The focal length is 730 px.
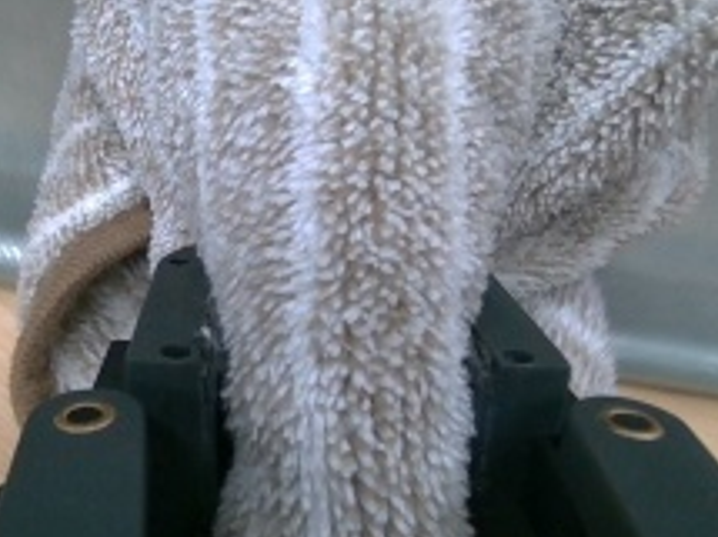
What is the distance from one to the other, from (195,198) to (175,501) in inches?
1.48

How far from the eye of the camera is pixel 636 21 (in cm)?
9.3

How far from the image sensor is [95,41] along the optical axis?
0.345ft

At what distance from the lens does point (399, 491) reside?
0.249 ft

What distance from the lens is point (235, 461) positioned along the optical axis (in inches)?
3.13

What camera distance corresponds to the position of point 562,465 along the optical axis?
2.83 inches

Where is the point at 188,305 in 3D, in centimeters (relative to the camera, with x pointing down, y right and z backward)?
(0.4, -2.0, -8.4)

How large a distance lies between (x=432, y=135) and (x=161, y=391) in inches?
1.58

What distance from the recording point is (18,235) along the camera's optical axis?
146 mm

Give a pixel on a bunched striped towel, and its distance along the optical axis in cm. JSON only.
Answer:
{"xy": [385, 131], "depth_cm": 8.0}

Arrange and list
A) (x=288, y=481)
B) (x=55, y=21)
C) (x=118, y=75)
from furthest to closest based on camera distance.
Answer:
(x=55, y=21) → (x=118, y=75) → (x=288, y=481)

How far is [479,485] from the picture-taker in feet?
0.258

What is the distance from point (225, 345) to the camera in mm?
82

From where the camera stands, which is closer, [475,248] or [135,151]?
[475,248]

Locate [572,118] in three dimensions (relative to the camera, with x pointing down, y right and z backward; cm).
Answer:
(-1.9, 2.6, -9.6)

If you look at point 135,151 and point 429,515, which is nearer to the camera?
point 429,515
